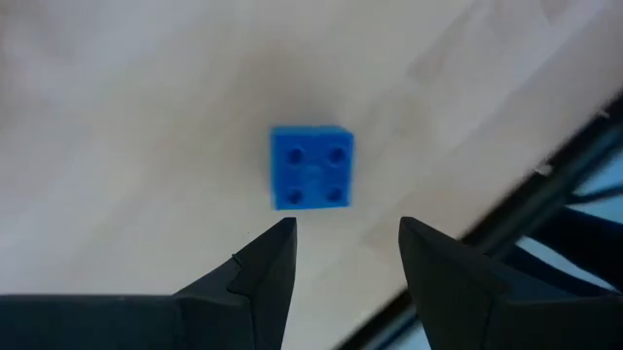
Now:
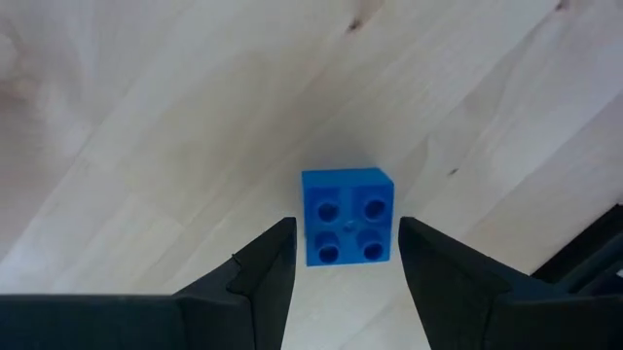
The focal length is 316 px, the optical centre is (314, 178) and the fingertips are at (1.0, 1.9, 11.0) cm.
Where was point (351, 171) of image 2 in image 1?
[315, 128]
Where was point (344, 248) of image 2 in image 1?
[309, 192]
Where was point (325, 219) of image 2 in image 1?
[292, 166]
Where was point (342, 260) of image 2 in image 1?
[307, 203]
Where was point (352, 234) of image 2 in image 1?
[316, 180]
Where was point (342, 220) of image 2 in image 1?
[307, 169]
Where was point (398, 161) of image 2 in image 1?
[354, 119]
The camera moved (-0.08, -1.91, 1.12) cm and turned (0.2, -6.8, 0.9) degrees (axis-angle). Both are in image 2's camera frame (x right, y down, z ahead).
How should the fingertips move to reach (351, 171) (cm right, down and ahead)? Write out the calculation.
In image 1: (315, 128)
Lens distortion: small
Corrected for the turn = (315, 128) rotated by (-0.2, 6.8, -0.9) degrees = (352, 128)
Disparity in y = 128 - 171 = -43 px
Pixels from centre = 128 - 178 = -50 px
Depth = (focal length * move down - pixels from centre * move ahead) / disparity = (316 * (-1.91) - (-50) * 1.12) / (-43) = (-603.56 - (-56)) / (-43) = -547.56 / (-43) = 12.7 cm
Right of the camera = (x - centre x) * depth / focal length = (351 - 314) * 12.7 / 316 = 1.5 cm
Down from the camera = (y - centre y) * depth / focal length = (171 - 178) * 12.7 / 316 = -0.3 cm
Offset = (right, down, depth) - fingertips = (1.5, -0.3, 12.7) - (1.0, 1.9, 11.0) = (0.5, -2.2, 1.7) cm
Is that point where the fingertips would close? no
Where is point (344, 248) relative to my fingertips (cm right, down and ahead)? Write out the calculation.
In image 1: (309, 192)
Lens distortion: small
Corrected for the turn = (309, 192) rotated by (-0.2, 6.8, -0.9) degrees = (347, 193)
Disparity in y = 193 - 248 = -55 px
Pixels from centre = 193 - 178 = 15 px
Depth = (focal length * move down - pixels from centre * move ahead) / disparity = (316 * (-1.91) - 15 * 1.12) / (-55) = (-603.56 - 16.8) / (-55) = -620.36 / (-55) = 11.3 cm
Right of the camera = (x - centre x) * depth / focal length = (344 - 314) * 11.3 / 316 = 1.1 cm
Down from the camera = (y - centre y) * depth / focal length = (248 - 178) * 11.3 / 316 = 2.5 cm
Offset = (right, down, depth) - fingertips = (1.1, 2.5, 11.3) - (1.0, 1.9, 11.0) = (0.1, 0.6, 0.3) cm
Is that point where the fingertips would close? yes
